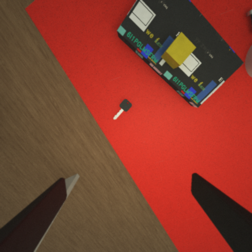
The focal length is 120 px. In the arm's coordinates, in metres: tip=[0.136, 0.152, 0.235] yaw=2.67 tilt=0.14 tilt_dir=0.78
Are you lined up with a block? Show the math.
Block: pixel (178, 51)
Going straight down, the gripper lands at: (129, 116)
Error right in the image: about 0.080 m
Error up in the image: about 0.118 m
Image right, in the arm's axes = (cos(yaw), sin(yaw)) = (cos(2.67), sin(2.67)) = (-0.891, 0.454)
Image up, in the arm's axes = (-sin(yaw), cos(yaw)) = (-0.454, -0.891)
Move = error right * image right + error up * image up = 0.080 * (-0.891, 0.454) + 0.118 * (-0.454, -0.891) = (-0.125, -0.069) m
New position = tip + move = (0.136, 0.152) + (-0.125, -0.069) = (0.011, 0.083) m
Distance to move = sqrt((-0.125)^2 + (-0.069)^2) = 0.143 m
Lined up (within 0.02 m)? 0.143 >= 0.02, so no
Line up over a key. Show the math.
Key: pixel (123, 107)
Going straight down, the gripper lands at: (129, 116)
Error right in the image: about -0.014 m
Error up in the image: about 0.022 m
Image right, in the arm's axes = (cos(yaw), sin(yaw)) = (cos(2.67), sin(2.67)) = (-0.891, 0.454)
Image up, in the arm's axes = (-sin(yaw), cos(yaw)) = (-0.454, -0.891)
Move = error right * image right + error up * image up = -0.014 * (-0.891, 0.454) + 0.022 * (-0.454, -0.891) = (0.002, -0.026) m
New position = tip + move = (0.136, 0.152) + (0.002, -0.026) = (0.138, 0.126) m
Distance to move = sqrt(0.002^2 + (-0.026)^2) = 0.026 m
Lined up before moving (within 0.02 m)? 0.026 >= 0.02, so no
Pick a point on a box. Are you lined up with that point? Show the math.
Box: pixel (159, 31)
Going straight down, the gripper lands at: (129, 116)
Error right in the image: about 0.057 m
Error up in the image: about 0.159 m
Image right, in the arm's axes = (cos(yaw), sin(yaw)) = (cos(2.67), sin(2.67)) = (-0.891, 0.454)
Image up, in the arm's axes = (-sin(yaw), cos(yaw)) = (-0.454, -0.891)
Move = error right * image right + error up * image up = 0.057 * (-0.891, 0.454) + 0.159 * (-0.454, -0.891) = (-0.123, -0.116) m
New position = tip + move = (0.136, 0.152) + (-0.123, -0.116) = (0.013, 0.036) m
Distance to move = sqrt((-0.123)^2 + (-0.116)^2) = 0.169 m
Lined up (within 0.02 m)? 0.169 >= 0.02, so no
